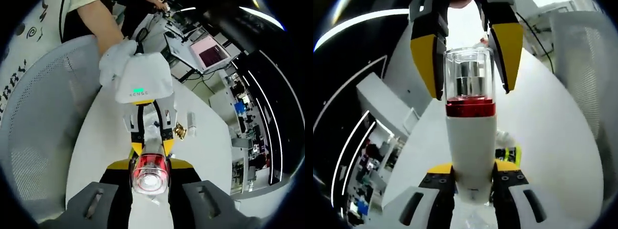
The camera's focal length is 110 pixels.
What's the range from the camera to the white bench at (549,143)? roughly 136 millimeters
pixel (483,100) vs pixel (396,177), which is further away pixel (396,177)
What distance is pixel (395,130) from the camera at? roughly 2402 millimeters
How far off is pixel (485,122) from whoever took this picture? roughly 70 millimeters
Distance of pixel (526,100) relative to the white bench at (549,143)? roughly 133 millimeters
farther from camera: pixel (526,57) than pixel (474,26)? no
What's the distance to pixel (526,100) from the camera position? roughly 238 millimeters
